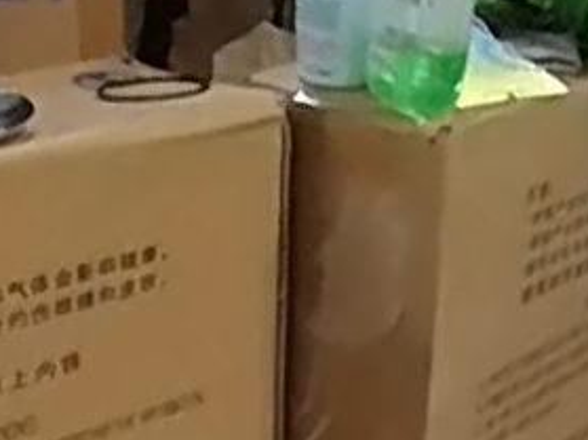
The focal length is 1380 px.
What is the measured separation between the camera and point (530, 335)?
633mm

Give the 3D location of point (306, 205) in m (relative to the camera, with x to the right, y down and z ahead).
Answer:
(0.005, -0.006, 0.583)

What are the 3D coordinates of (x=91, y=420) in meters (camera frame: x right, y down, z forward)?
(-0.079, 0.078, 0.532)

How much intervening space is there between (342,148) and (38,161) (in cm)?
14.3

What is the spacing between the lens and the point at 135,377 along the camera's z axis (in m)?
0.54

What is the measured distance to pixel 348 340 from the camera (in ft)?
1.92

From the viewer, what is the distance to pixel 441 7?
0.56 m

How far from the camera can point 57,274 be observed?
0.50 metres

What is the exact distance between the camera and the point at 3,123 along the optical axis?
48.8cm

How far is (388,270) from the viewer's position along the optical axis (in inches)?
22.29

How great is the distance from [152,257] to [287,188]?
0.07 metres

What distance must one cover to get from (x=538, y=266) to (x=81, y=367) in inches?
8.50

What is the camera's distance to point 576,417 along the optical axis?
0.69m

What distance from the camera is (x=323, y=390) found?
601mm

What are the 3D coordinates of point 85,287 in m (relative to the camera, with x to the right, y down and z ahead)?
(-0.078, 0.025, 0.511)
